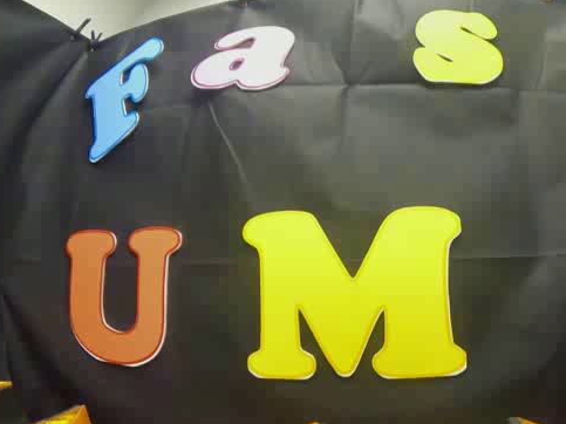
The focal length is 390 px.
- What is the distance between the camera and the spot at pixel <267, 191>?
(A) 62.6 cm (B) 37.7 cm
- (A) 62.6 cm
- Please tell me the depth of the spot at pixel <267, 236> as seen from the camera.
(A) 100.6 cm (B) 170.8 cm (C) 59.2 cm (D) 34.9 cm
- (C) 59.2 cm
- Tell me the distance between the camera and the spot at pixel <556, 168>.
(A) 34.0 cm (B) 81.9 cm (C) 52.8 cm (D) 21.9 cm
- (C) 52.8 cm
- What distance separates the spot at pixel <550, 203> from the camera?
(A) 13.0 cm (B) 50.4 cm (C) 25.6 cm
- (B) 50.4 cm
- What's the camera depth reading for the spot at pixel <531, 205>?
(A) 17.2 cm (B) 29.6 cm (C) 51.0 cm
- (C) 51.0 cm
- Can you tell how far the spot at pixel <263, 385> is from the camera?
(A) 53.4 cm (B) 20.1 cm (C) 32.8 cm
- (A) 53.4 cm
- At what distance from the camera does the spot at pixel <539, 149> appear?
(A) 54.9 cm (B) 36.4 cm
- (A) 54.9 cm
